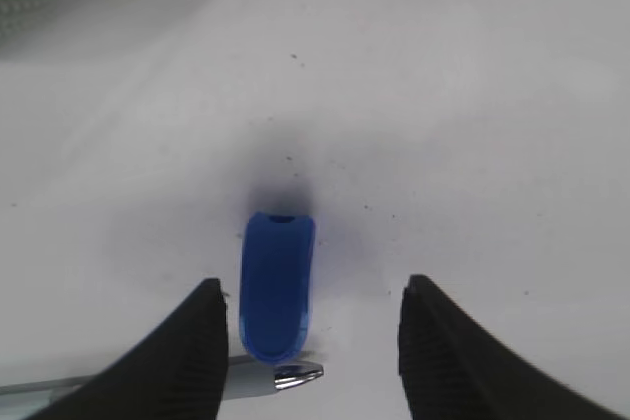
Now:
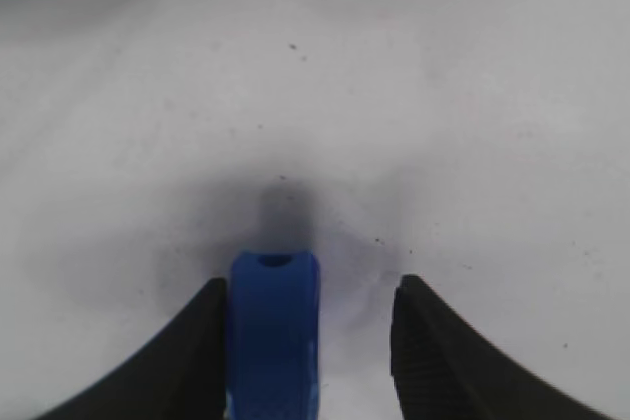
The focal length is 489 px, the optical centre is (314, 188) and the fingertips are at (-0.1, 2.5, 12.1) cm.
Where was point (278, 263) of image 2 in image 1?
[284, 221]
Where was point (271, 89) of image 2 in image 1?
[279, 88]
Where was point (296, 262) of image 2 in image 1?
[297, 221]
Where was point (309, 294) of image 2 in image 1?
[305, 245]
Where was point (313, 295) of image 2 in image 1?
[308, 245]
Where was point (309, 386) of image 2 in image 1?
[300, 313]
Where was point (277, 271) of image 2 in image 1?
[282, 226]
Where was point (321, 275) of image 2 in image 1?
[316, 231]
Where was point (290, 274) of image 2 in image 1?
[292, 229]
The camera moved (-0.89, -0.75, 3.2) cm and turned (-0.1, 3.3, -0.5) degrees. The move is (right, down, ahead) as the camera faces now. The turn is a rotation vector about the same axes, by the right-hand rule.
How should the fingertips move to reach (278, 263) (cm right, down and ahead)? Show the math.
In image 1: (284, 221)
Lens distortion: small
With the camera's turn undone = (284, 221) rotated by (0.1, -3.3, 0.5) degrees = (255, 220)
Shift in y = 220 - 263 = -43 px
Pixels from centre = 220 - 188 = 32 px
Depth = (focal length * move down - pixels from centre * move ahead) / shift = (489 * (-0.75) - 32 * 3.2) / (-43) = (-366.75 - 102.4) / (-43) = -469.15 / (-43) = 10.9 cm
Right of the camera = (x - centre x) * depth / focal length = (278 - 314) * 10.9 / 489 = -0.8 cm
Down from the camera = (y - centre y) * depth / focal length = (263 - 188) * 10.9 / 489 = 1.7 cm
From the fingertips = (right, down, depth) - fingertips = (-0.8, 1.7, 10.9) - (-0.1, 2.5, 12.1) = (-0.7, -0.8, -1.2) cm
Would closing now pinch that exact spot? maybe
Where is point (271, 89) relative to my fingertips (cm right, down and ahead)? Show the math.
In image 1: (279, 88)
Lens distortion: small
With the camera's turn undone = (279, 88) rotated by (0.1, -3.3, 0.5) degrees = (251, 86)
Shift in x = 251 - 271 = -20 px
Pixels from centre = 251 - 314 = -63 px
Depth = (focal length * move right - pixels from centre * move ahead) / shift = (489 * (-0.89) - (-63) * 3.2) / (-20) = (-435.21 - (-201.6)) / (-20) = -233.61 / (-20) = 11.7 cm
Right of the camera = (x - centre x) * depth / focal length = (271 - 314) * 11.7 / 489 = -1.0 cm
Down from the camera = (y - centre y) * depth / focal length = (89 - 188) * 11.7 / 489 = -2.4 cm
From the fingertips = (right, down, depth) - fingertips = (-1.0, -2.4, 11.7) - (-0.1, 2.5, 12.1) = (-0.9, -4.9, -0.4) cm
Would closing now pinch that exact spot? no
